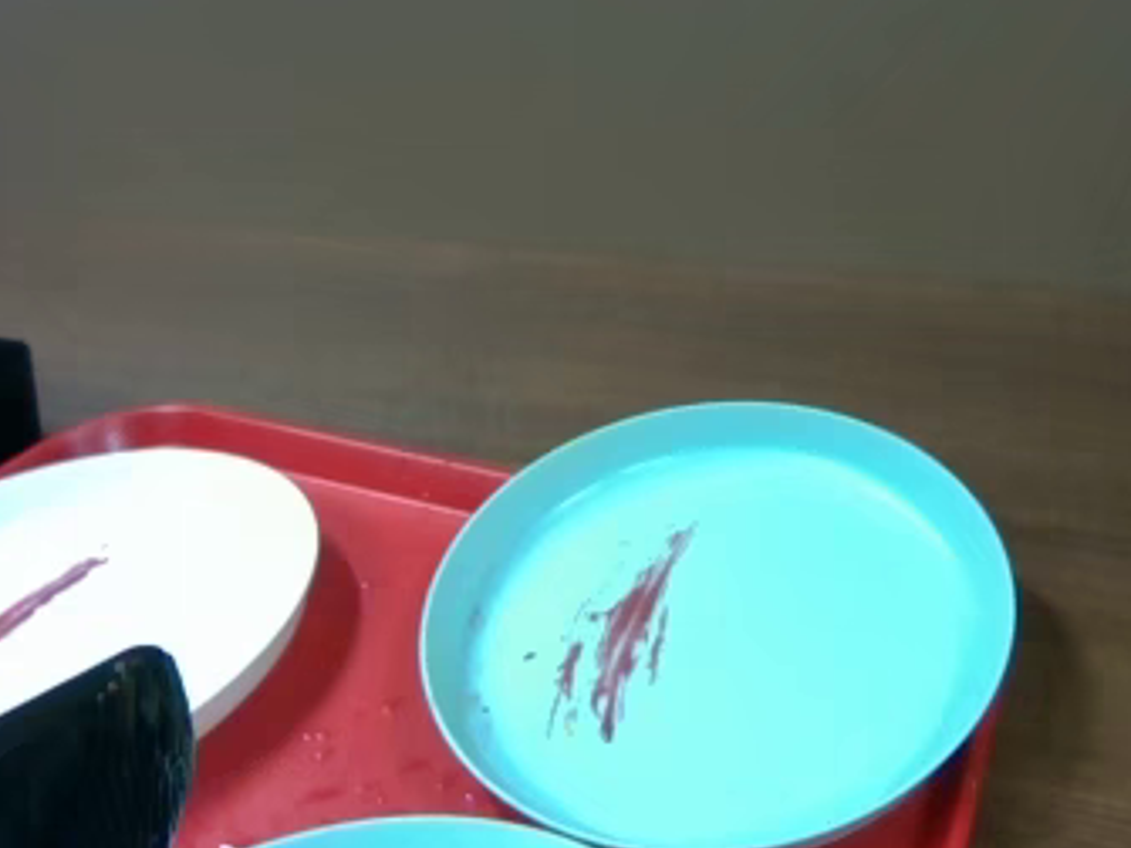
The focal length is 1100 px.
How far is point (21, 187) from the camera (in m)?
0.802
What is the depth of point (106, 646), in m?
0.370
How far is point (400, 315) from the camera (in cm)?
61.2
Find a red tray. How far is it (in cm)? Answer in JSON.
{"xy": [325, 755], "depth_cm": 32.6}
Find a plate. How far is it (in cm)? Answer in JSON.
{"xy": [720, 603], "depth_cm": 36.2}
